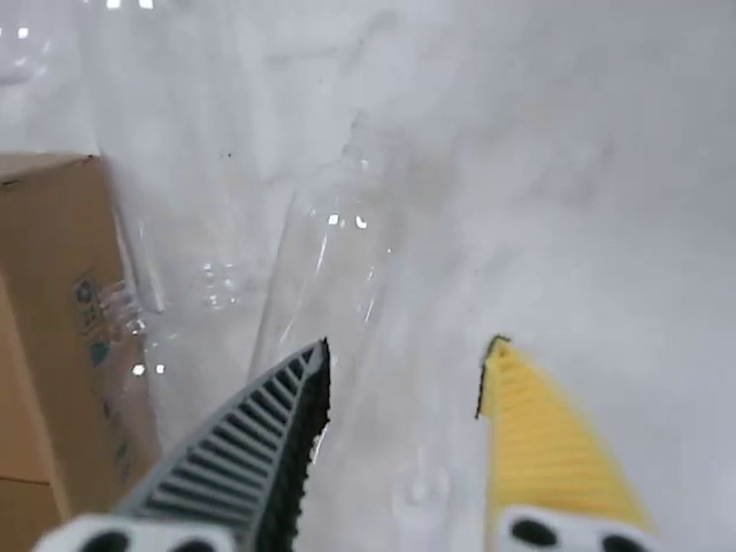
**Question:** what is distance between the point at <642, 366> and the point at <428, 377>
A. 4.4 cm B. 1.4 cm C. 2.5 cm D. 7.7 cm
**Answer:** D

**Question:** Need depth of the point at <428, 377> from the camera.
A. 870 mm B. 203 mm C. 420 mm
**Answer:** B

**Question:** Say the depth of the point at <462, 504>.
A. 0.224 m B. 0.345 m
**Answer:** A

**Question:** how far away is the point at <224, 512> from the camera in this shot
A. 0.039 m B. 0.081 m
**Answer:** B

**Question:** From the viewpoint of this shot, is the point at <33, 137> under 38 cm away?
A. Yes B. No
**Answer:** A

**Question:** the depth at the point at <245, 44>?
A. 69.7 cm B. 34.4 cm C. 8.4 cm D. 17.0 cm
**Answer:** D

